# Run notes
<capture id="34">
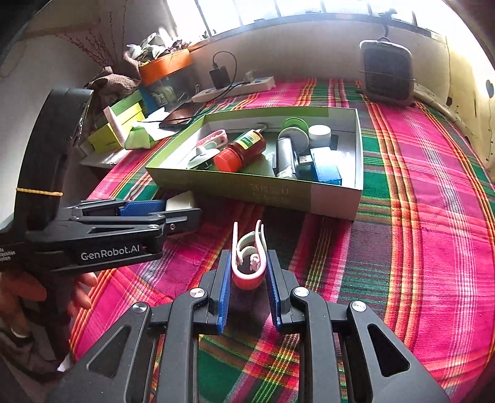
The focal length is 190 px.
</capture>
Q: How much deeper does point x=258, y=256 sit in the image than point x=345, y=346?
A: 6.1 centimeters
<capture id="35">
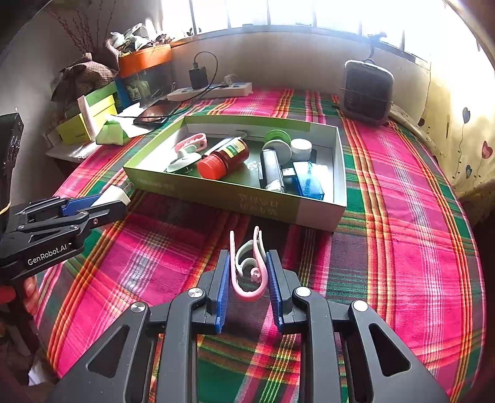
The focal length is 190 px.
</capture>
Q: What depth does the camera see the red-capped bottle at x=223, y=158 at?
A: 19.6 centimeters
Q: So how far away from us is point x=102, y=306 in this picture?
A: 12.0 centimeters
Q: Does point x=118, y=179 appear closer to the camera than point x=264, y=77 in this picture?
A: yes
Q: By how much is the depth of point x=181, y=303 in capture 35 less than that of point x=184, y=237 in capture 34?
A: 10.5 centimeters
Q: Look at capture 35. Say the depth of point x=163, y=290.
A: 13.4 centimeters
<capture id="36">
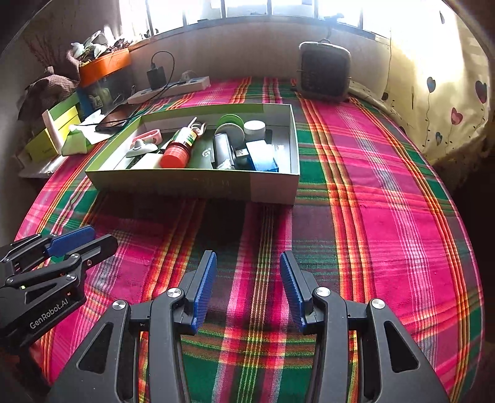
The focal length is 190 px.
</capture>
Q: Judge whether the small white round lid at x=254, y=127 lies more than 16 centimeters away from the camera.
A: yes
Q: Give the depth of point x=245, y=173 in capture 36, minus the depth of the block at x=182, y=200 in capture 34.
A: -3.7 centimeters
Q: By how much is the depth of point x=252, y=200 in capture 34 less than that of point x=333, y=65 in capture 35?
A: 22.6 centimeters
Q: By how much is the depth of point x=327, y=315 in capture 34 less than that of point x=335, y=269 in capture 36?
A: 6.3 centimeters
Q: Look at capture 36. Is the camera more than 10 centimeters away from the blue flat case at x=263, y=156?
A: yes
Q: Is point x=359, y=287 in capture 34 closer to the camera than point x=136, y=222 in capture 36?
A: yes
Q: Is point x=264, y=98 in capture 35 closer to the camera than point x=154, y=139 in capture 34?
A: no
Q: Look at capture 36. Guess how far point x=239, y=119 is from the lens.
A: 21.8 centimeters
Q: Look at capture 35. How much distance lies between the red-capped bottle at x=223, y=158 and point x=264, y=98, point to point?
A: 32.7 centimeters
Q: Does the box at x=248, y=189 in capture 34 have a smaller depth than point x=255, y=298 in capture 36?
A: no
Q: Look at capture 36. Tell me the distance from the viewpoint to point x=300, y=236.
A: 14.5 centimeters
